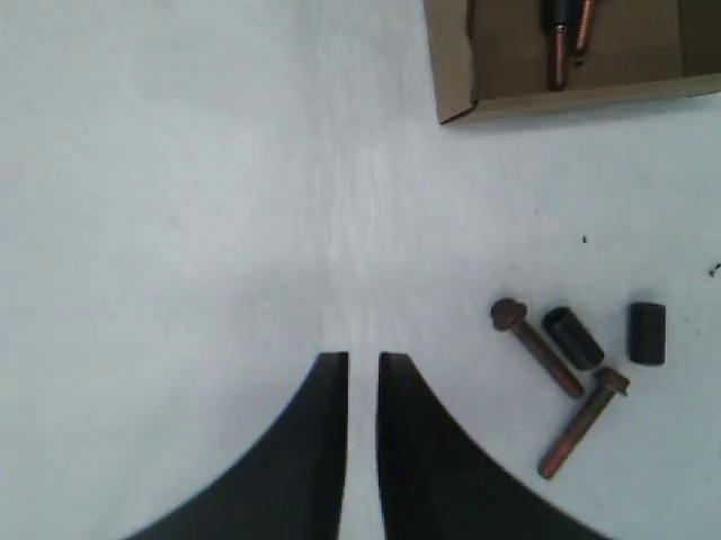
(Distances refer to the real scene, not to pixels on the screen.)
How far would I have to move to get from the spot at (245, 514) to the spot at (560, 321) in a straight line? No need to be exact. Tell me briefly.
Around 26cm, point to point.
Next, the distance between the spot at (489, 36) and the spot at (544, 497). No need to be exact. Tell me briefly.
Roughly 26cm.
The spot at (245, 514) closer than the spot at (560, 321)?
yes
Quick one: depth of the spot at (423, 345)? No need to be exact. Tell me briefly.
Roughly 31cm from the viewpoint.
